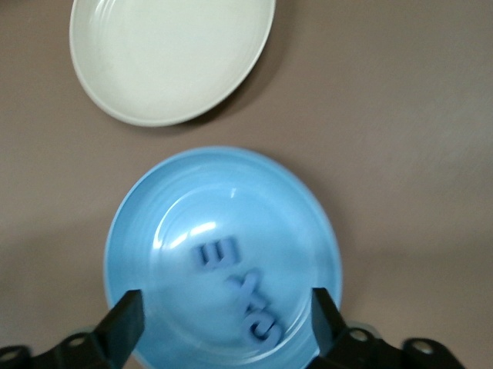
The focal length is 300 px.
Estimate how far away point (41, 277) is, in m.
0.309
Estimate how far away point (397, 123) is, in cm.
22.6
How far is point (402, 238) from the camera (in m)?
0.223
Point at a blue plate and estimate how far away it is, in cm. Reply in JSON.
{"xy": [225, 242], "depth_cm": 25.1}
